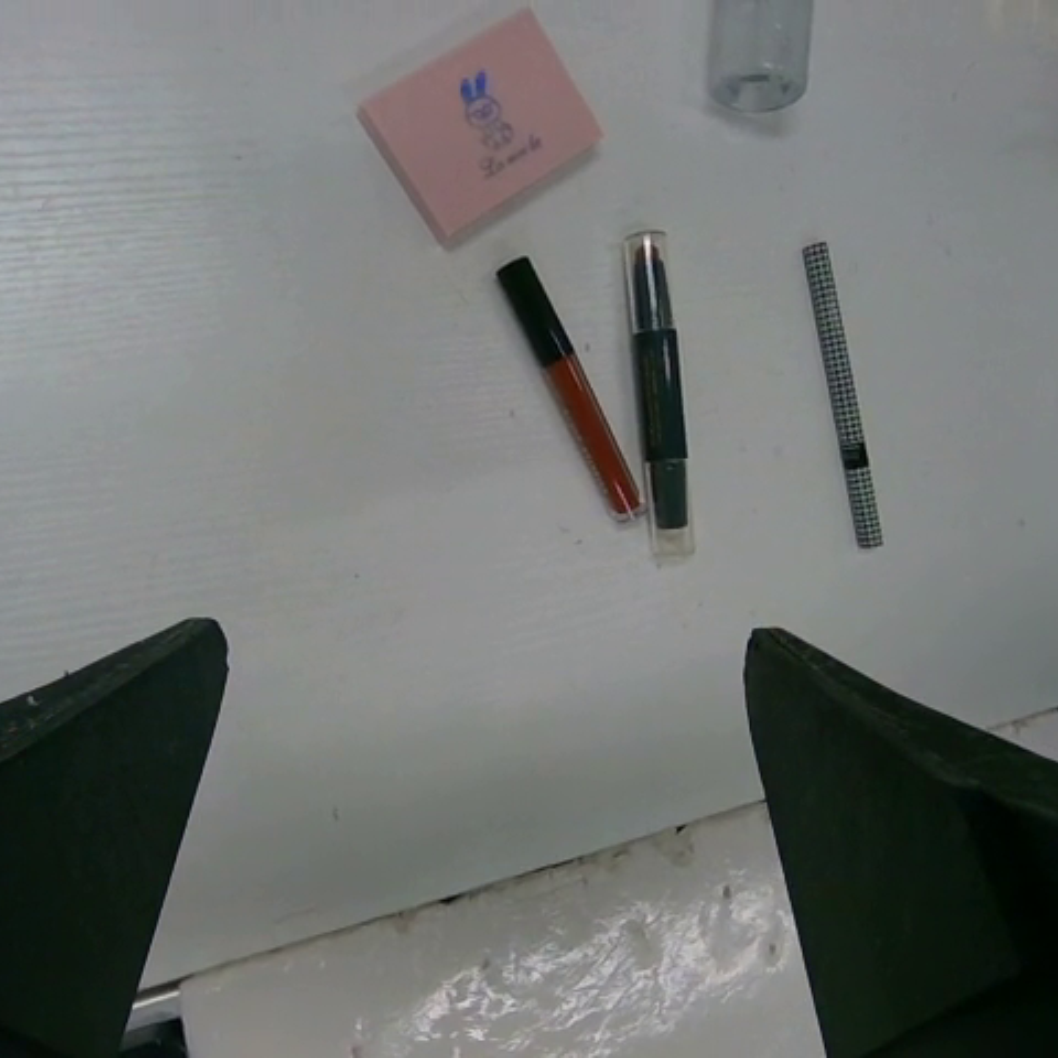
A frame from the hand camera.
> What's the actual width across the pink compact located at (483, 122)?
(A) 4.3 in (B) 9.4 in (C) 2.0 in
(C) 2.0 in
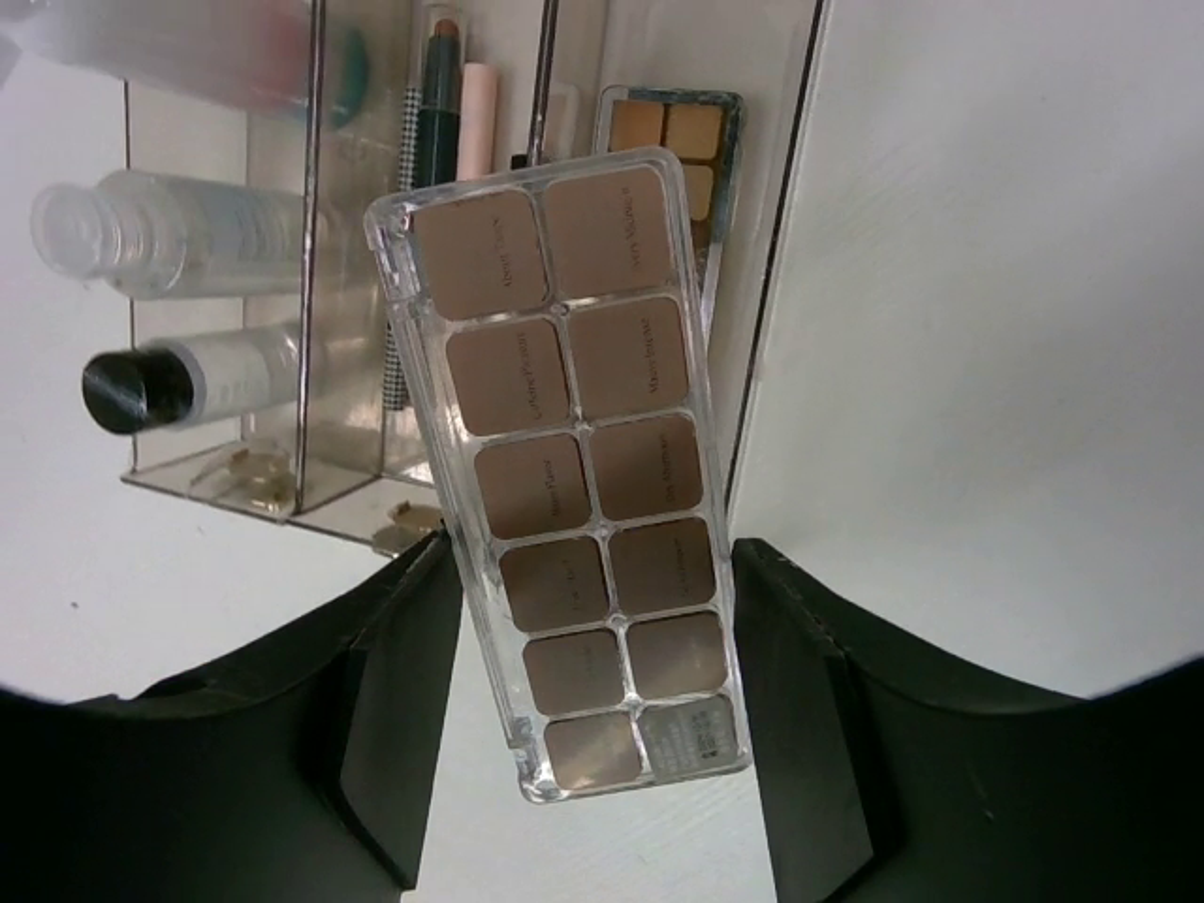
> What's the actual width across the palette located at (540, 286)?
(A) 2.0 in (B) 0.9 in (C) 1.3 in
(A) 2.0 in
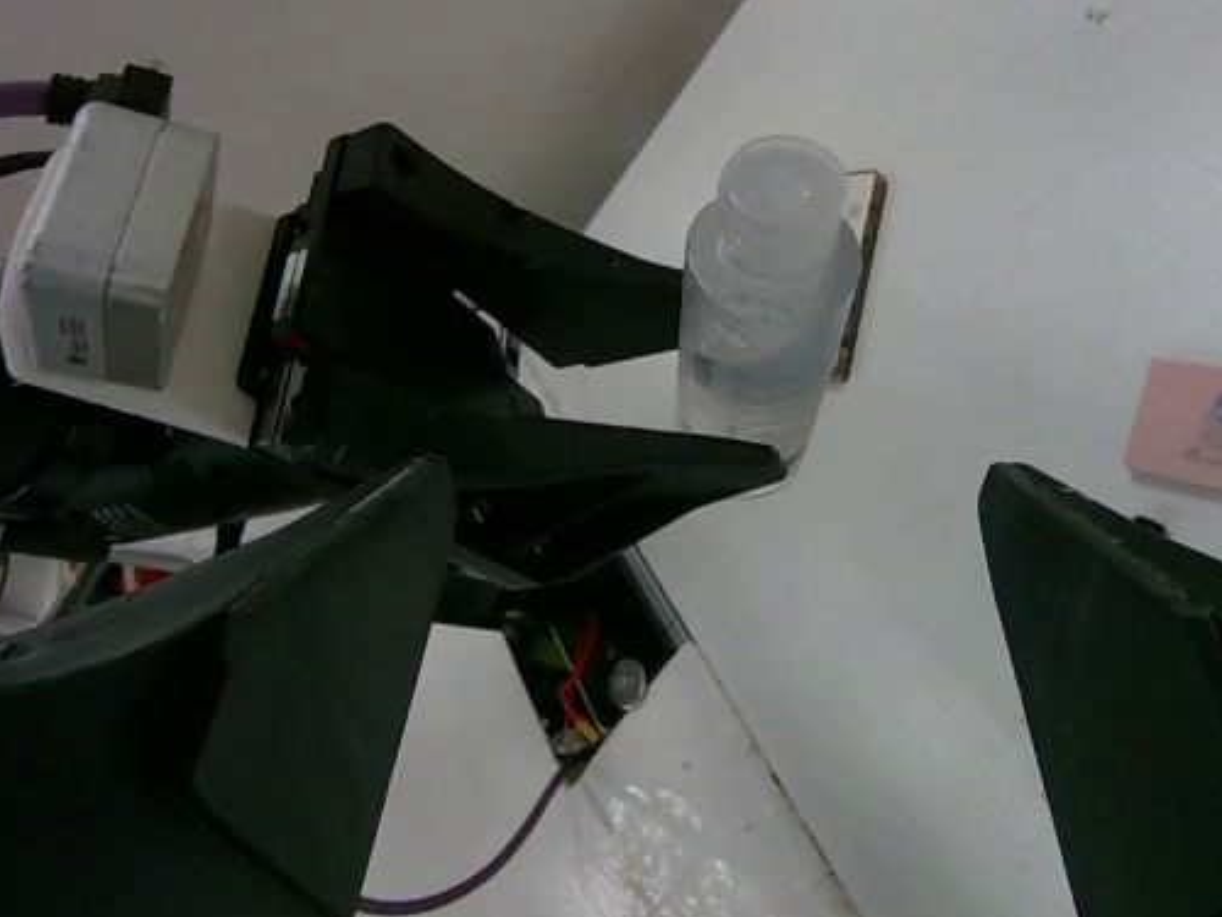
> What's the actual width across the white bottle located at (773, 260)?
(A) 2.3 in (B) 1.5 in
(B) 1.5 in
